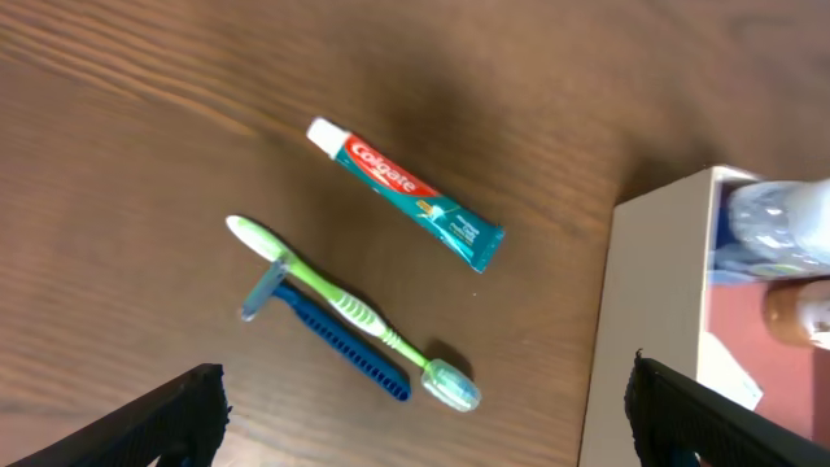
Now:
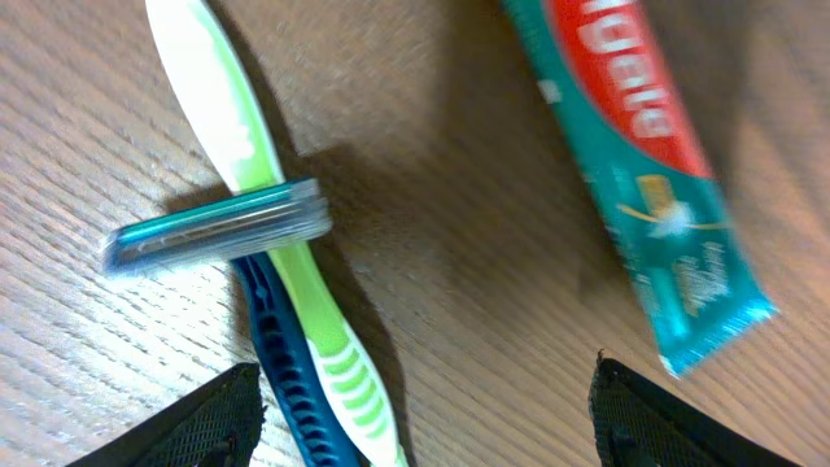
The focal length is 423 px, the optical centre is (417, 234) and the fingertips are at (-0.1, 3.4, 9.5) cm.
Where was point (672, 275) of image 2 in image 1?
[451, 232]
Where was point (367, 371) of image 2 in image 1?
[355, 302]
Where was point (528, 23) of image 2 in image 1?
[358, 173]
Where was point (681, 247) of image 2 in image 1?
[447, 220]
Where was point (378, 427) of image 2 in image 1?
[369, 320]
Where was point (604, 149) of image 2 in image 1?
[401, 199]
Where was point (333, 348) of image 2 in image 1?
[338, 298]
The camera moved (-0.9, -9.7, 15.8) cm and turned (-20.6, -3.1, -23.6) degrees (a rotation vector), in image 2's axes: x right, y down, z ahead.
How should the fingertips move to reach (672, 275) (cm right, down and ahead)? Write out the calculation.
Match in image 1: (451, 232)
Lens distortion: small
With the camera's turn undone = (451, 232) rotated by (20.6, 3.1, 23.6) degrees = (507, 97)
Disparity in y = 97 - 275 = -178 px
Pixels from centre = 97 - 234 = -137 px
Depth = (focal length * move down - pixels from centre * move ahead) / disparity = (423 * (-9.7) - (-137) * 15.8) / (-178) = (-4103.1 - (-2164.6)) / (-178) = -1938.5 / (-178) = 10.9 cm
Right of the camera = (x - centre x) * depth / focal length = (672 - 417) * 10.9 / 423 = 6.6 cm
Down from the camera = (y - centre y) * depth / focal length = (275 - 234) * 10.9 / 423 = 1.1 cm
From the fingertips = (right, down, depth) - fingertips = (6.6, 1.1, 10.9) - (-0.1, 3.4, 9.5) = (6.7, -2.3, 1.4) cm
Would closing now pinch that exact spot? no
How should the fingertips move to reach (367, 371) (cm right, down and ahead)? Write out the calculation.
Match in image 1: (355, 302)
Lens distortion: small
With the camera's turn undone = (355, 302) rotated by (20.6, 3.1, 23.6) degrees = (386, 126)
Disparity in y = 126 - 371 = -245 px
Pixels from centre = 126 - 234 = -108 px
Depth = (focal length * move down - pixels from centre * move ahead) / disparity = (423 * (-9.7) - (-108) * 15.8) / (-245) = (-4103.1 - (-1706.4)) / (-245) = -2396.7 / (-245) = 9.8 cm
Right of the camera = (x - centre x) * depth / focal length = (367 - 417) * 9.8 / 423 = -1.2 cm
Down from the camera = (y - centre y) * depth / focal length = (371 - 234) * 9.8 / 423 = 3.2 cm
From the fingertips = (right, down, depth) - fingertips = (-1.2, 3.2, 9.8) - (-0.1, 3.4, 9.5) = (-1.1, -0.2, 0.3) cm
Would closing now pinch that exact spot? yes
